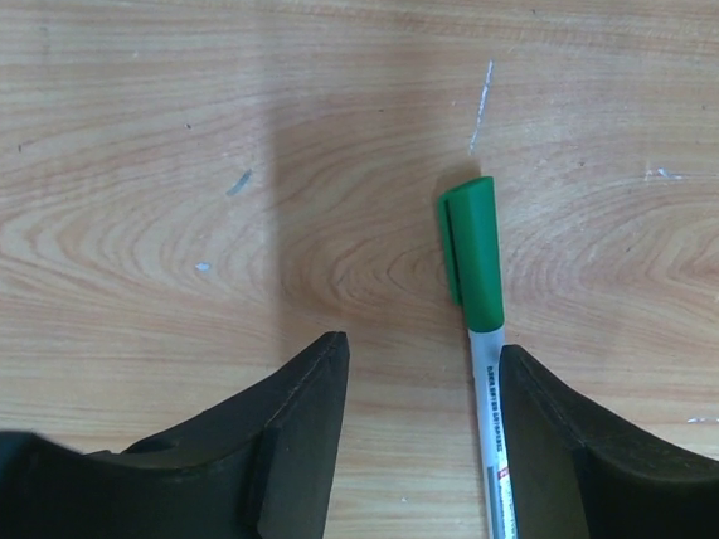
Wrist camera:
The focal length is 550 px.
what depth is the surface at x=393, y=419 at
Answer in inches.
Its depth is about 6.6 inches.
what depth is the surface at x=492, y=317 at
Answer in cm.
Depth: 15.0 centimeters.
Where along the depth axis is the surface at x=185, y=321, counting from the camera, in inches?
I'd estimate 6.2 inches.
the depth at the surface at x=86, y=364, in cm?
16.3 centimeters, roughly.
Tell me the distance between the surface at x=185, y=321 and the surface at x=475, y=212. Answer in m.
They're about 0.086 meters apart.
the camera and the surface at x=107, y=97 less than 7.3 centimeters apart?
No
